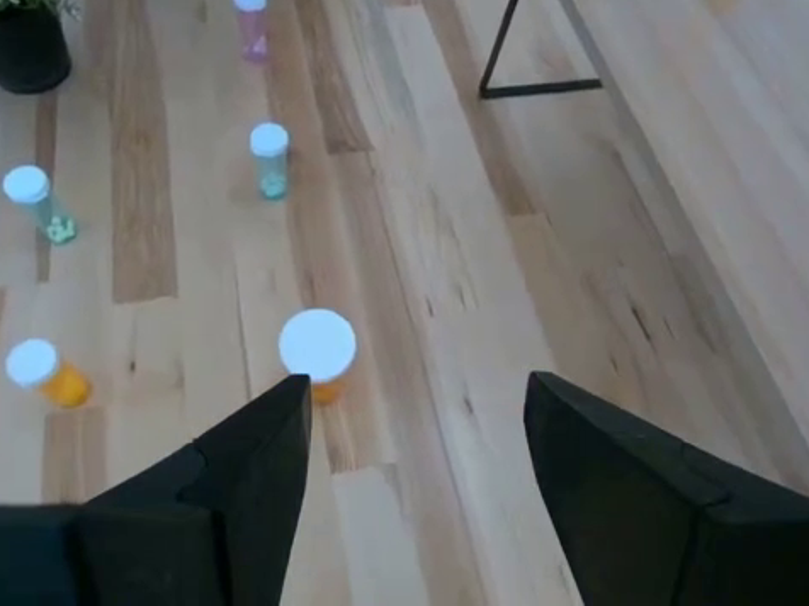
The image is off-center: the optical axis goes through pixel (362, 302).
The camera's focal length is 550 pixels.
**Question:** Locate the small orange bottle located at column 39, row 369 relative to the gripper fingertips. Express the answer as x, y, z in inches on the camera axes x right, y down, z forward.
**Answer:** [-7.7, 0.7, 7.8]

